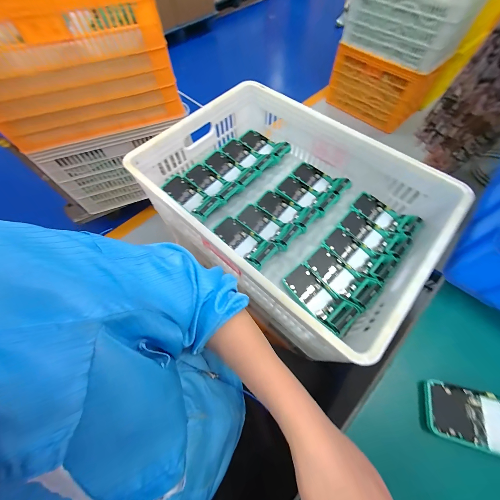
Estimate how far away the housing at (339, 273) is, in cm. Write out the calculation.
Edges: (318, 249), (370, 301)
Physical size: about 17.2 cm
Apparent size = sqrt((370 - 318)^2 + (301 - 249)^2) = 74 px
Focal length: about 220 px
Depth = focal length * physical size / apparent size = 220 * 17.2 / 74 = 51.1 cm
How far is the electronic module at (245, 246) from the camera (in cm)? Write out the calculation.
Edges: (220, 222), (269, 258)
Physical size: about 15.4 cm
Apparent size = sqrt((269 - 220)^2 + (258 - 222)^2) = 61 px
Depth = focal length * physical size / apparent size = 220 * 15.4 / 61 = 55.5 cm
